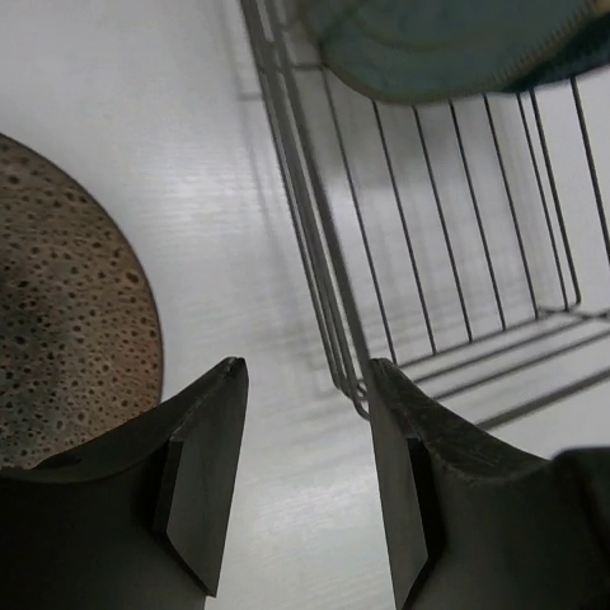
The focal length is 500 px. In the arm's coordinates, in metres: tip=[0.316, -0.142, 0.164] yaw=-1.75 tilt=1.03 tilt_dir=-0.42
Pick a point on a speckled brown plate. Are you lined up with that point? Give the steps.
Speckled brown plate: at (40, 350)
Going straight down, the gripper lands at: (217, 363)
Error right in the image ≈ -0.091 m
Error up in the image ≈ 0.007 m
Image right, in the arm's axes = (cos(yaw), sin(yaw)) = (cos(-1.75), sin(-1.75)) = (-0.178, -0.984)
Image up, in the arm's axes = (-sin(yaw), cos(yaw)) = (0.984, -0.178)
Move = error right · image right + error up · image up = -0.091 · (-0.178, -0.984) + 0.007 · (0.984, -0.178) = (0.023, 0.088) m
Goal = tip + move = (0.316, -0.142) + (0.023, 0.088) = (0.339, -0.054) m
Length of the move = √(0.023² + 0.088²) = 0.091 m
Lined up (within 0.02 m)? 0.091 ≥ 0.02, so no
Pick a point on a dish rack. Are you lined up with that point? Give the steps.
Dish rack: at (489, 240)
Going straight down, the gripper lands at: (217, 363)
Error right in the image ≈ 0.197 m
Error up in the image ≈ 0.089 m
Image right, in the arm's axes = (cos(yaw), sin(yaw)) = (cos(-1.75), sin(-1.75)) = (-0.178, -0.984)
Image up, in the arm's axes = (-sin(yaw), cos(yaw)) = (0.984, -0.178)
Move = error right · image right + error up · image up = 0.197 · (-0.178, -0.984) + 0.089 · (0.984, -0.178) = (0.053, -0.210) m
Goal = tip + move = (0.316, -0.142) + (0.053, -0.210) = (0.369, -0.352) m
Length of the move = √(0.053² + (-0.210)²) = 0.217 m
Lined up (within 0.02 m)? 0.217 ≥ 0.02, so no
